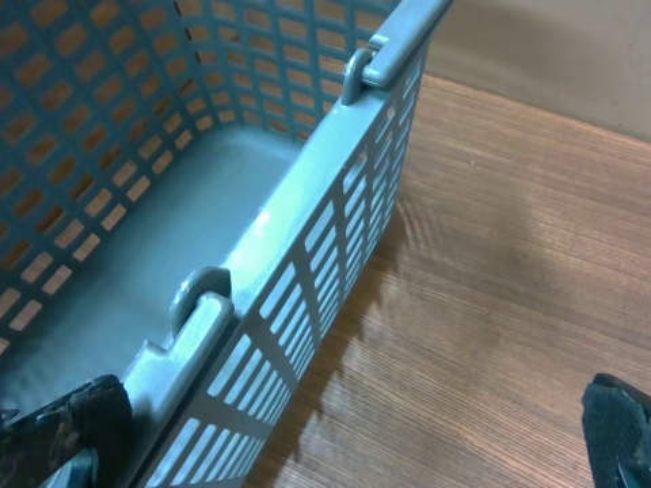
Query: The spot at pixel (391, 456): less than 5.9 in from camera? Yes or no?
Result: No
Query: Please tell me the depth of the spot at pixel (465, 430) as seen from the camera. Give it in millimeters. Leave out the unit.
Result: 345
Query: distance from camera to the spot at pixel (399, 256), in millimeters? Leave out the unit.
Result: 429
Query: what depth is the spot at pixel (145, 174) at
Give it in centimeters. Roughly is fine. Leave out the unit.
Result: 46
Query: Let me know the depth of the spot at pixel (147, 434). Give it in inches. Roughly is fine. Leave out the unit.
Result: 4
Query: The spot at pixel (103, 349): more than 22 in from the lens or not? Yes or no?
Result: No
